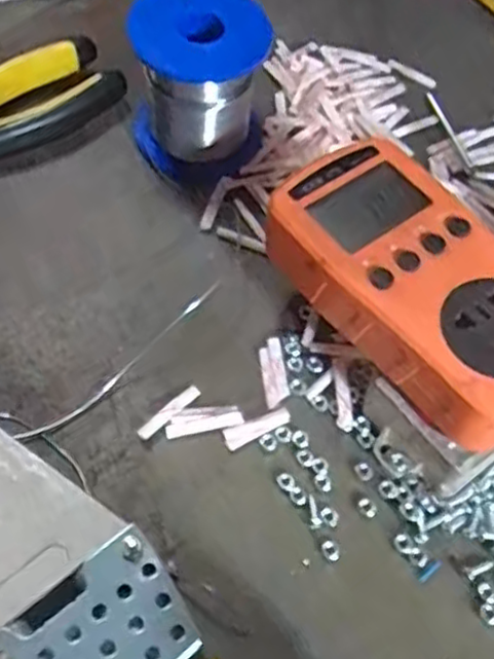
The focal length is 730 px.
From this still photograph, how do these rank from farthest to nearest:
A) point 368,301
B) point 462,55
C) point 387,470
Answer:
point 462,55
point 387,470
point 368,301

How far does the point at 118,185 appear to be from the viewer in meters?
0.35

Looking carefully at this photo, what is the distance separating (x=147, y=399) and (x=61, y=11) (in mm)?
246

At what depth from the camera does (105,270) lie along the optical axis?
1.082ft

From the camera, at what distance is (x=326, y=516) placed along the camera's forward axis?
0.922ft

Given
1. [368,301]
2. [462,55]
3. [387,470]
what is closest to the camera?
[368,301]

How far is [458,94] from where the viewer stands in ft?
1.30

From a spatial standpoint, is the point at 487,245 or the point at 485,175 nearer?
the point at 487,245

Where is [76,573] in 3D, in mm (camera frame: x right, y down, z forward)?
(-54, 77, 231)

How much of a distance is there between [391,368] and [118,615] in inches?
4.89

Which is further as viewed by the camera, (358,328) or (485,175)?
(485,175)

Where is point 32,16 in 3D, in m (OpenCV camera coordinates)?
(-0.118, -0.172, 0.406)

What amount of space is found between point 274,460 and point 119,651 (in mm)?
98

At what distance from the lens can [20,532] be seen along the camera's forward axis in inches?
9.34

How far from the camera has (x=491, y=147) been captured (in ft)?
1.25

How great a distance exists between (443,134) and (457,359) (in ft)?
0.59

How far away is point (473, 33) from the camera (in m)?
0.42

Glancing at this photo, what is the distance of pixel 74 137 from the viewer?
1.198 ft

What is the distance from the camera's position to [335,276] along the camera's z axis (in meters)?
0.26

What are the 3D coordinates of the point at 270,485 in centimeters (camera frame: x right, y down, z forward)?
(0.9, 6.2, 28.6)

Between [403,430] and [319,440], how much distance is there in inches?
1.39

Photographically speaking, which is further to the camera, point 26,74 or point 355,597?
point 26,74

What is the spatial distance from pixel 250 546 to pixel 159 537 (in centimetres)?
3.4
